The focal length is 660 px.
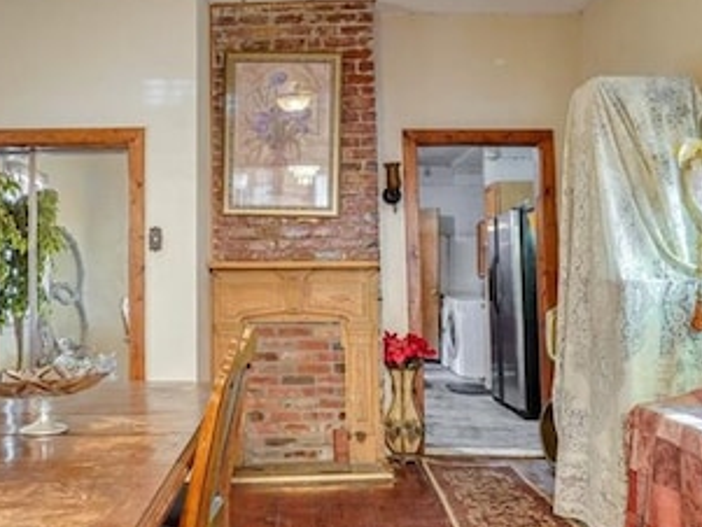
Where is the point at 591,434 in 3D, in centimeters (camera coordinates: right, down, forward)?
(110, 80, 326)

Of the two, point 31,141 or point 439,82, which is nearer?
point 31,141

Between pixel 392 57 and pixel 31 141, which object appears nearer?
pixel 31 141

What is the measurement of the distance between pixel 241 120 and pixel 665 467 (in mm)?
2983

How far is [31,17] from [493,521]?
3753 mm

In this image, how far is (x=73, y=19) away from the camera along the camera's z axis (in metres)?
3.69

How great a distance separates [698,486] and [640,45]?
2591 millimetres

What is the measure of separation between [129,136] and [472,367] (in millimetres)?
5033

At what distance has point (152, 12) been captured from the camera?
3708 millimetres

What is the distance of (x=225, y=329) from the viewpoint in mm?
4116

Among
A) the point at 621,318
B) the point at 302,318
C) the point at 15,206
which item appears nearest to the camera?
the point at 621,318

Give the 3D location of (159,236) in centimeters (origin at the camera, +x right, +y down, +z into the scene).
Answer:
(-110, -15, 366)

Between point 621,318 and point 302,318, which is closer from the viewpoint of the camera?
point 621,318

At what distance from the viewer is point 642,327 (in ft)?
9.76

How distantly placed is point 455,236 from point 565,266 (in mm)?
5858

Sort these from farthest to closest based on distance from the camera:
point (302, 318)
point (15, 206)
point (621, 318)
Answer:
point (302, 318) → point (15, 206) → point (621, 318)

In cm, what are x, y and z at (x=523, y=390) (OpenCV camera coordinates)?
(140, 106, 575)

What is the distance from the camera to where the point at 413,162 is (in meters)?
4.60

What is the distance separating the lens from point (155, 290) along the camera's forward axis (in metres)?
3.65

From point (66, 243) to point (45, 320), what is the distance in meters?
0.47

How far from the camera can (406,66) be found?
4.62 m

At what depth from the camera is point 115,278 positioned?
376 centimetres

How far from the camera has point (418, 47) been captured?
4.64m
